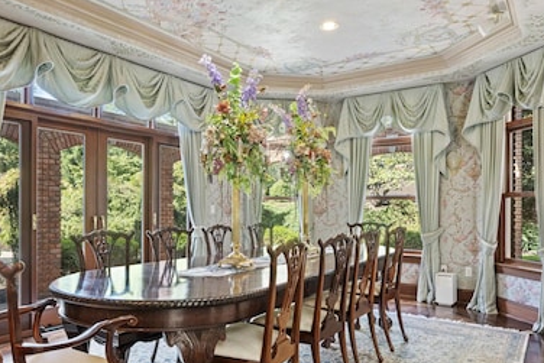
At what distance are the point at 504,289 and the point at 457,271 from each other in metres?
0.60

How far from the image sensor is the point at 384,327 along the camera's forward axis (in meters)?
3.70

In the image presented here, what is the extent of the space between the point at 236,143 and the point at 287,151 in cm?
74

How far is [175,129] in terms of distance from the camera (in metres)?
5.65

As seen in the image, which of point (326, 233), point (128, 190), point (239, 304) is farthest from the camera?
point (326, 233)

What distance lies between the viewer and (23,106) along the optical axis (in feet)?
12.7

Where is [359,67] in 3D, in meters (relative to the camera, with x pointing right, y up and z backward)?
(1.04, 1.37, -5.59)

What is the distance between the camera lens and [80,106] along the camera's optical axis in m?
4.08

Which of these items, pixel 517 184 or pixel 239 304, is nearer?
pixel 239 304

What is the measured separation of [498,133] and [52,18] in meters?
4.57

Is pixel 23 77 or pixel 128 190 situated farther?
pixel 128 190

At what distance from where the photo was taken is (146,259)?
510cm

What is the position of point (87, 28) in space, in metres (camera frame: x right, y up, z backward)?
(-1.56, 1.28, -3.74)

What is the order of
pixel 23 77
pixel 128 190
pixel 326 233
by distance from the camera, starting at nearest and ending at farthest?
pixel 23 77, pixel 128 190, pixel 326 233

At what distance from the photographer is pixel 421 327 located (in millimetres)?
4386

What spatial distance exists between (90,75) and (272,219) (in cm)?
354

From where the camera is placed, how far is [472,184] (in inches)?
219

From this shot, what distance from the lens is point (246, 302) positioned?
215cm

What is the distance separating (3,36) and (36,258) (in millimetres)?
1934

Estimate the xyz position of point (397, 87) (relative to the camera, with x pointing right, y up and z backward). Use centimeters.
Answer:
(157, 118, -588)

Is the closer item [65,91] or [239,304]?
[239,304]

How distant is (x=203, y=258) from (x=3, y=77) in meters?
2.10

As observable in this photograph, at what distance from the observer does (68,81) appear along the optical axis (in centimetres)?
390
